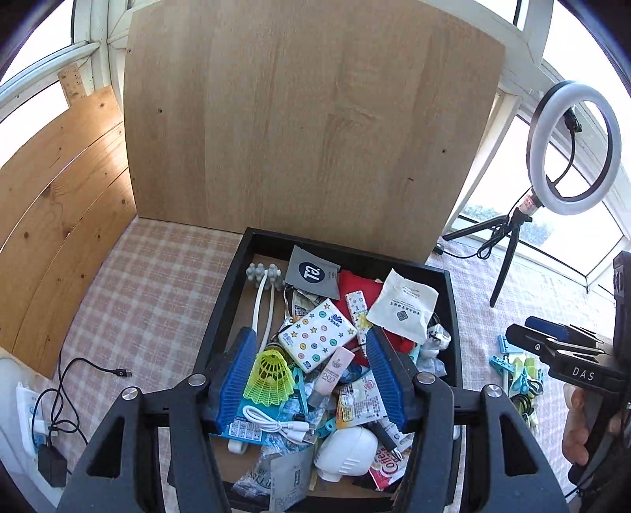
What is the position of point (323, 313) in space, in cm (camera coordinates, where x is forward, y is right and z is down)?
(26.7, 1.4, 5.2)

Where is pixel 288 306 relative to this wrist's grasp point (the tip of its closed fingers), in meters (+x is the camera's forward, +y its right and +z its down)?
(0.171, -0.029, 0.014)

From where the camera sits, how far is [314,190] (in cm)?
32.7

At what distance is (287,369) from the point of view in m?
0.221

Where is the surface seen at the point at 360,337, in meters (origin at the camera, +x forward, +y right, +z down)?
(0.268, 0.056, 0.081)

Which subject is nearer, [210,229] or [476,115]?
[476,115]

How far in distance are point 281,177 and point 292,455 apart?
0.332 meters

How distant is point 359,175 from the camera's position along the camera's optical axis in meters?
0.305

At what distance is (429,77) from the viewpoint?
0.654 feet

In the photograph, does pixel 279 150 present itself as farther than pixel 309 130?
Yes

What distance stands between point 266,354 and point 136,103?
0.415 meters

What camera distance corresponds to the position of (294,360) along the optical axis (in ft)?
0.806

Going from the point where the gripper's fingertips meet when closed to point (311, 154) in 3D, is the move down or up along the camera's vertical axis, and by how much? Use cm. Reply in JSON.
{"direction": "up", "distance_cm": 18.2}

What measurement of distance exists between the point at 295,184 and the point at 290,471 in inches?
13.50

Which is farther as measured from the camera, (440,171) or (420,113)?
(440,171)

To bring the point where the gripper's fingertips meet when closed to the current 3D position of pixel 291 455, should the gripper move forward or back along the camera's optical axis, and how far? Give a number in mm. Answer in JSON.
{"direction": "forward", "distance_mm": 43}

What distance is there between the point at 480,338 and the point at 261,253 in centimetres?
39.4

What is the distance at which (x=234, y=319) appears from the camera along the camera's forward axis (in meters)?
0.303

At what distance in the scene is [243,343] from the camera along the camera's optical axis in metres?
0.104

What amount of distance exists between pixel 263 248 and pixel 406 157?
0.239 metres

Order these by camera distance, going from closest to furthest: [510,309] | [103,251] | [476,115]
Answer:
[476,115] → [103,251] → [510,309]

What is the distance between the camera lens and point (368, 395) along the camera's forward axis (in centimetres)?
22.1

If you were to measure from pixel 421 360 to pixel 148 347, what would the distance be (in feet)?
1.187

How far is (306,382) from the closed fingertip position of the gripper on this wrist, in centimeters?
14.2

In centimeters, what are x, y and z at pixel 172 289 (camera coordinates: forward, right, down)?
(31.6, -20.6, 3.2)

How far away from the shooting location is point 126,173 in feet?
1.118

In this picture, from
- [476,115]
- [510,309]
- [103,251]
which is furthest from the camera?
[510,309]
